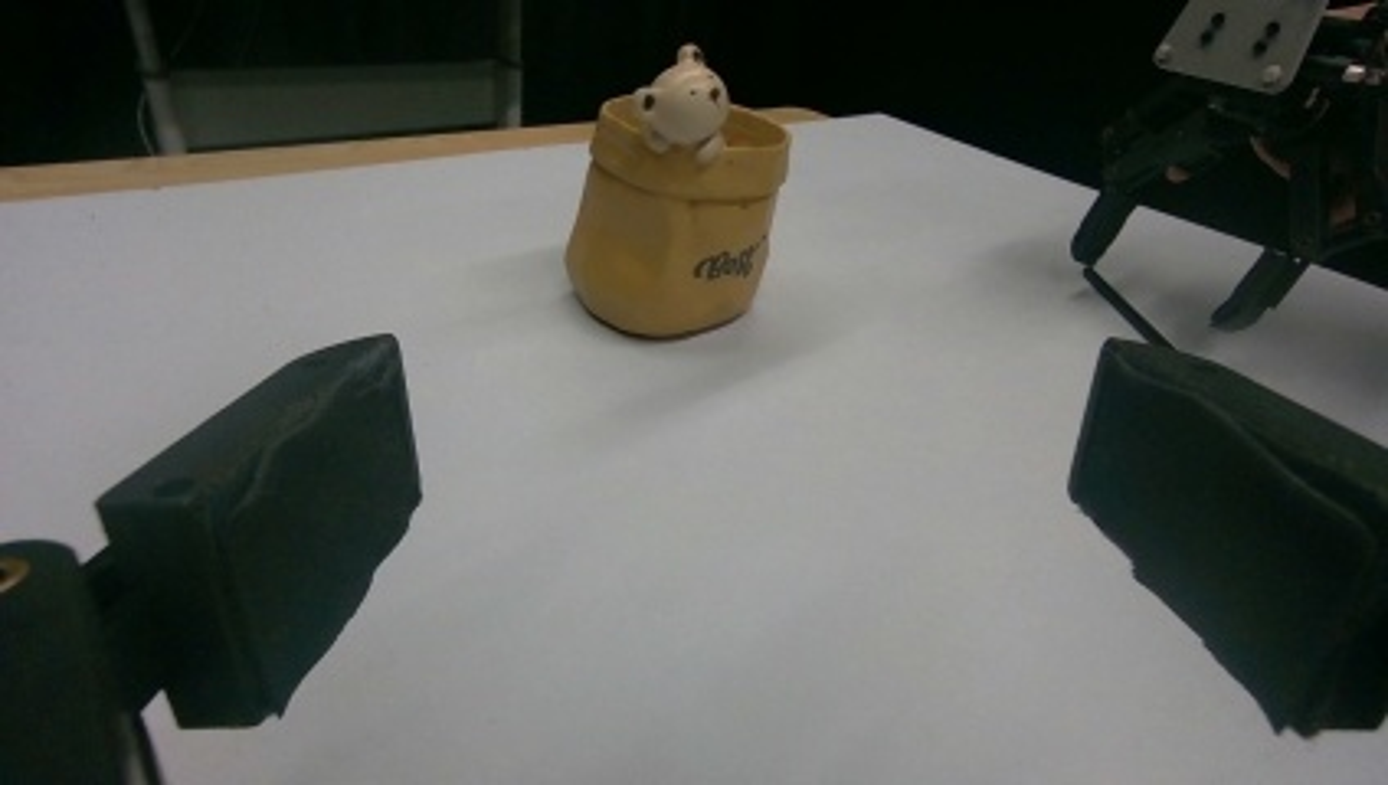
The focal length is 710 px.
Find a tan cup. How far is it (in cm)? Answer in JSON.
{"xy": [666, 253], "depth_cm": 26.4}
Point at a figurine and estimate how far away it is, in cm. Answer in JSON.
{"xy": [682, 106], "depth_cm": 22.9}
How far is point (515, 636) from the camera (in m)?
0.170
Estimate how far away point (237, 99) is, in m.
1.460
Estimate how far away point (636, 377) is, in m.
0.266
